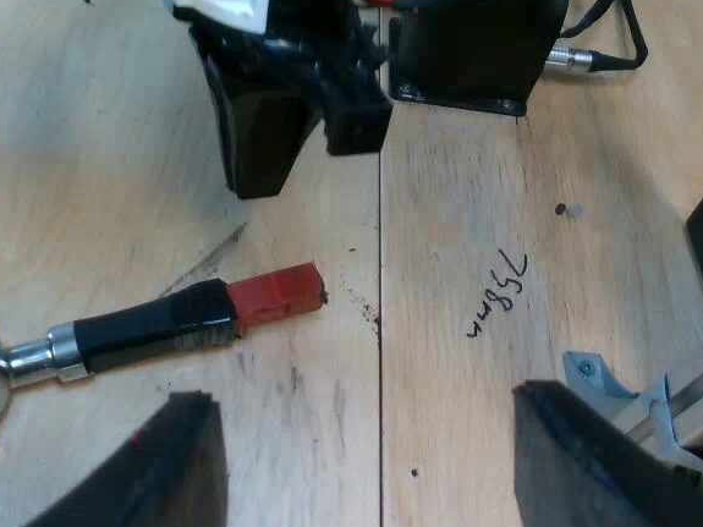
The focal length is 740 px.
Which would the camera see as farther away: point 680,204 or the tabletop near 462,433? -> point 680,204
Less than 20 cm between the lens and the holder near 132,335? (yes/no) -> no
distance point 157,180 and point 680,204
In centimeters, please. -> 33.1 cm
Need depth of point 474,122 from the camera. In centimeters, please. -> 50.0 cm
